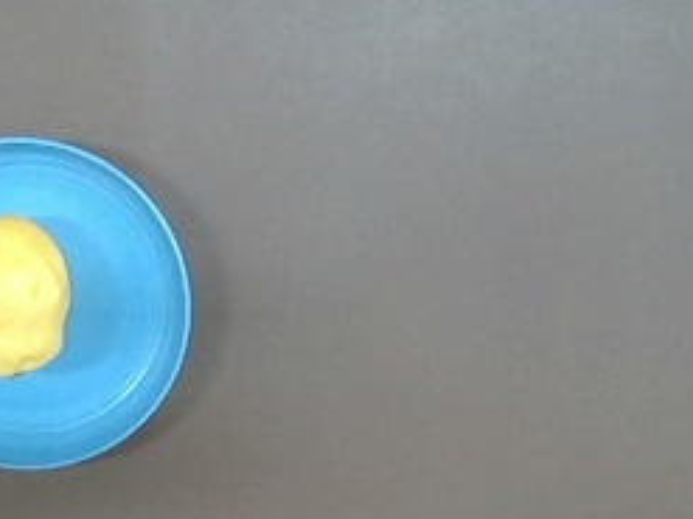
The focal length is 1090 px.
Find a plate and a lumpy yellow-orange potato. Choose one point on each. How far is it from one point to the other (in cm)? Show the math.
Plate: at (88, 399), depth ≈ 66.5 cm
Lumpy yellow-orange potato: at (15, 295), depth ≈ 61.2 cm
Offset in the image plane ≈ 7.2 cm
Depth offset = 66.5 - 61.2 = 5.3 cm
Distance = sqrt(offset in the image plane^2 + depth offset^2) = sqrt(7.2^2 + 5.3^2) = 8.9 cm
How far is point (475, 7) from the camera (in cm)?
64.2
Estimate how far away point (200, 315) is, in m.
0.670
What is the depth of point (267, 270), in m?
0.666
